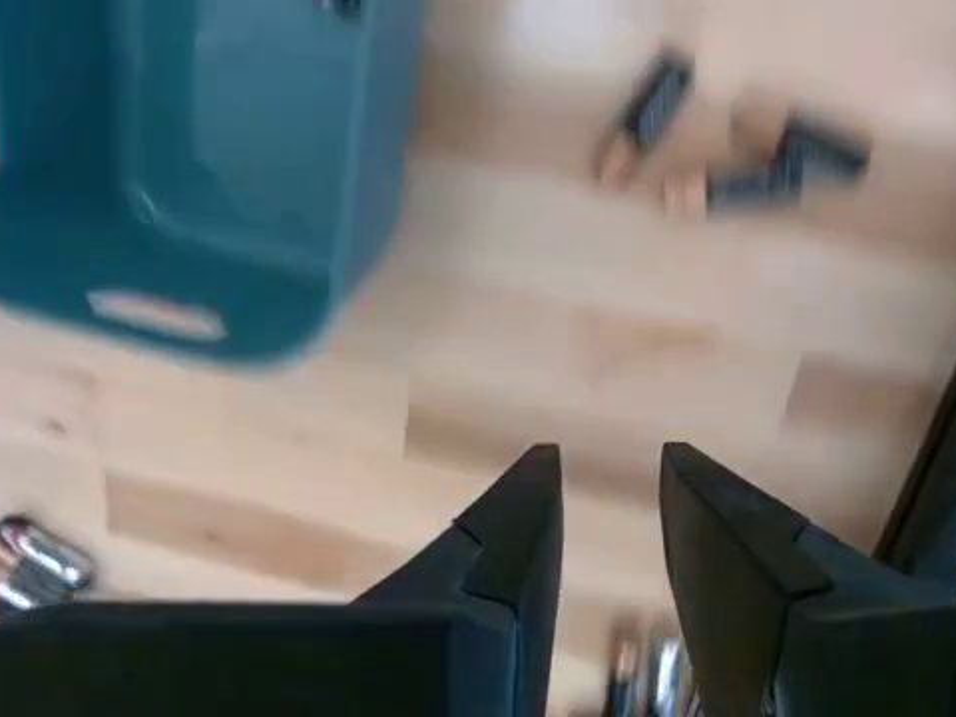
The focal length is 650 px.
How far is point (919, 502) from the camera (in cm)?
25.9
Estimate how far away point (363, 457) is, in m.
0.302
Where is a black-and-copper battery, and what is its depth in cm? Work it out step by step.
Pixel: (652, 108)
Edge pixels: (604, 183), (687, 57)
Apparent size = √((687 - 604)² + (183 - 57)²) = 151 px
True size ≈ 5.1 cm
Depth = focal length × true size / apparent size = 650 × 5.1 / 151 = 22.0 cm
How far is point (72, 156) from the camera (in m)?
0.243
